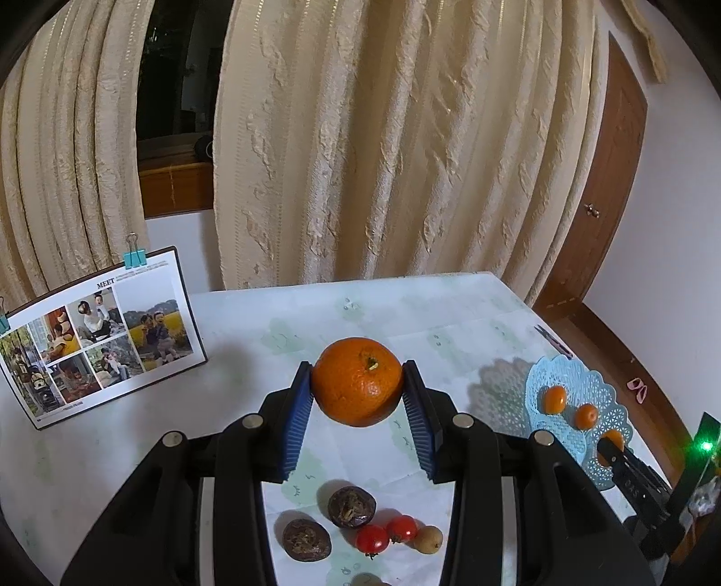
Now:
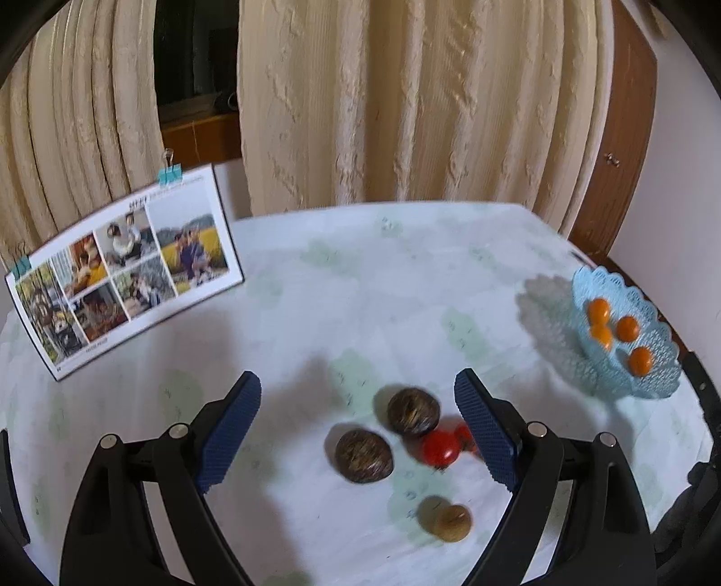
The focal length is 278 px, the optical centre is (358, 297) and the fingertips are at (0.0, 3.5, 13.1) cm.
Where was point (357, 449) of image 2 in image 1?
[299, 538]
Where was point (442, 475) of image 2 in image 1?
[373, 559]
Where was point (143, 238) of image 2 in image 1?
[111, 318]
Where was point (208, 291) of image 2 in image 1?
[173, 369]
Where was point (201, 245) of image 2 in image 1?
[165, 328]
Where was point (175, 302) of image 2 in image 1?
[143, 377]
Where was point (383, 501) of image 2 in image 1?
[322, 574]
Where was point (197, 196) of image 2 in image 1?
[161, 281]
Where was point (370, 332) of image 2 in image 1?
[320, 429]
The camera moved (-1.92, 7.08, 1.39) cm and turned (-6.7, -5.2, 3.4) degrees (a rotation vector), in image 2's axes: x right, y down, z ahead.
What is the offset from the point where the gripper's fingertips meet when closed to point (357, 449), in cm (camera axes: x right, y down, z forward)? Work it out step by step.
In image 1: (299, 538)
Lens distortion: too large to triangulate
Depth ≈ 16.2 cm
Right of the camera ≈ -0.1 cm
Down from the camera ≈ 10.0 cm
From the fingertips = (right, down, depth) - fingertips = (-0.1, 10.0, 16.2) - (0.0, 3.5, 13.1) = (-0.1, 6.5, 3.1) cm
Between the fingers? no
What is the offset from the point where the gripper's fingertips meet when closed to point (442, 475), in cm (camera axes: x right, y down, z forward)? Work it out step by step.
In image 1: (373, 559)
Lens distortion: too large to triangulate
Depth ≈ 16.5 cm
Right of the camera ≈ 6.2 cm
Down from the camera ≈ 12.9 cm
From the fingertips = (right, down, depth) - fingertips = (6.2, 12.9, 16.5) - (0.0, 3.5, 13.1) = (6.2, 9.4, 3.4) cm
Between the fingers? no
